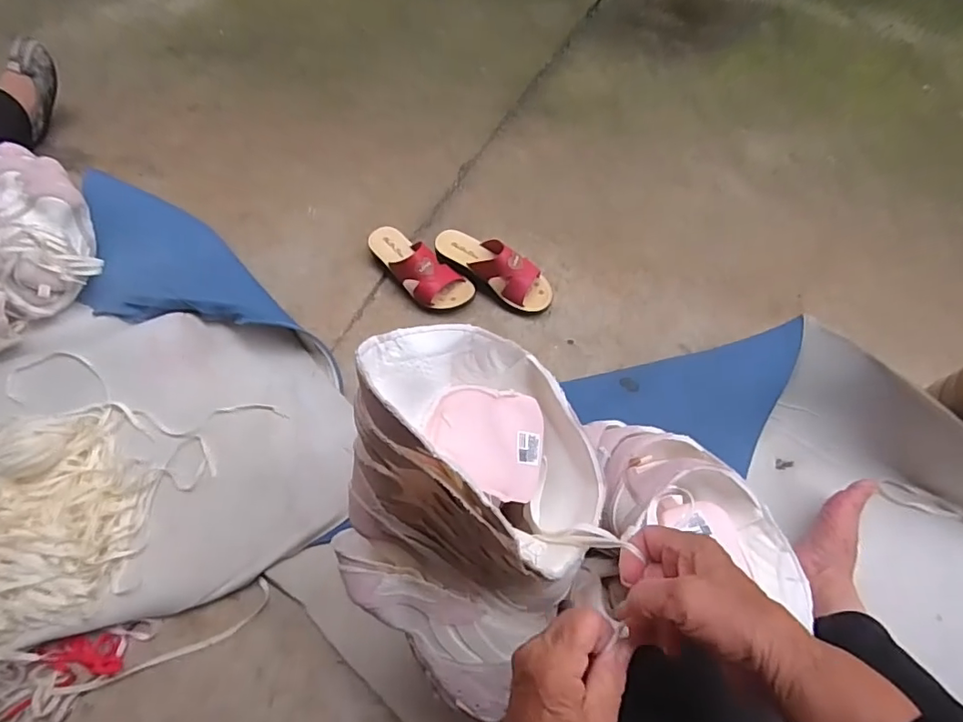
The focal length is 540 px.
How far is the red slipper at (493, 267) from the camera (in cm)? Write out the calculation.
Edge pixels: (444, 230), (550, 305)
Physical span across the view ≈ 22.0 cm
Apparent span = √((550 - 444)² + (305 - 230)²) = 130 px
Distance = focal length × physical span / apparent span = 540 × 22.0 / 130 = 91.4 cm
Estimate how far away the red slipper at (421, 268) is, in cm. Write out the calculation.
Edge pixels: (371, 232), (461, 306)
Physical span across the view ≈ 20.1 cm
Apparent span = √((461 - 371)² + (306 - 232)²) = 117 px
Distance = focal length × physical span / apparent span = 540 × 20.1 / 117 = 92.8 cm
